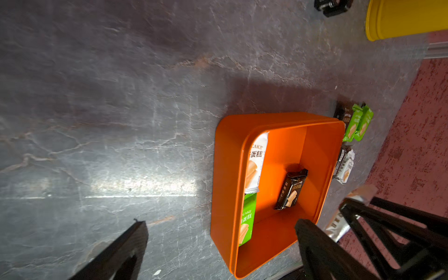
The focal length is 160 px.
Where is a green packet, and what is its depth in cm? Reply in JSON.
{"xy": [245, 236], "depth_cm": 22.1}
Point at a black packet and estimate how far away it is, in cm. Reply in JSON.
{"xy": [294, 180], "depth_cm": 27.2}
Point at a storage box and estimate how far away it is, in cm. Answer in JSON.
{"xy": [305, 136], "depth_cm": 28.1}
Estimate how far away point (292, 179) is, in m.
0.272
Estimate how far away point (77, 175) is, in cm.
13.0
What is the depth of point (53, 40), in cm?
10.3
